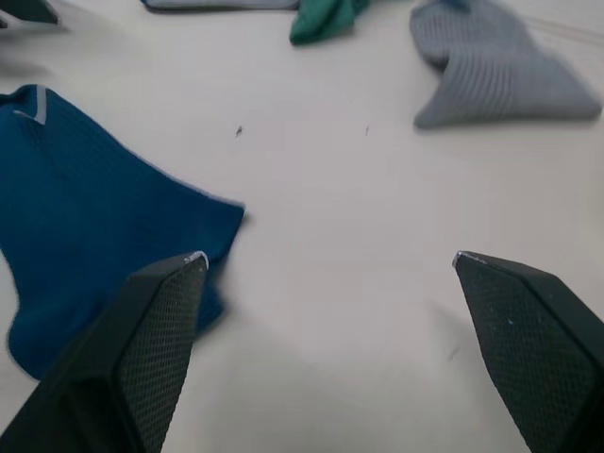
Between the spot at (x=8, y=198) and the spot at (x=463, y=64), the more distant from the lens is the spot at (x=463, y=64).
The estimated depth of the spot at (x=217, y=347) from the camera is 12.7 centimeters.
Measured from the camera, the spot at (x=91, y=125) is 21.0 centimeters away.
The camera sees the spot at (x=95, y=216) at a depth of 16.7 centimeters.
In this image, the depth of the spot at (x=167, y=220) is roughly 16.7 centimeters.
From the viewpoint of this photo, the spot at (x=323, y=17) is 26.3 centimeters away.
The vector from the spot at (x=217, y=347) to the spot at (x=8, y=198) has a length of 13.3 centimeters.
